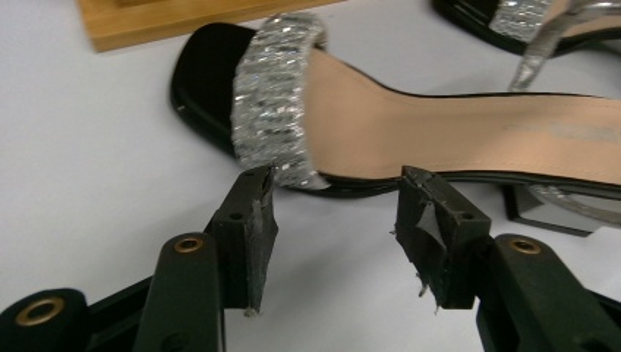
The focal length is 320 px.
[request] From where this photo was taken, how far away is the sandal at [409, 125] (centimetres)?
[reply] 15.8
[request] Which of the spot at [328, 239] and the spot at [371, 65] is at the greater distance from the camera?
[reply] spot at [371, 65]
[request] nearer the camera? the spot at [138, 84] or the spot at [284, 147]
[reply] spot at [284, 147]
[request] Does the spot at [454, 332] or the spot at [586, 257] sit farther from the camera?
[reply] spot at [586, 257]
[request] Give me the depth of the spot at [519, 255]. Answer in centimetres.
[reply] 6.6
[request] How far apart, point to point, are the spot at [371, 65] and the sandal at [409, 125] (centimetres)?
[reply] 7.1
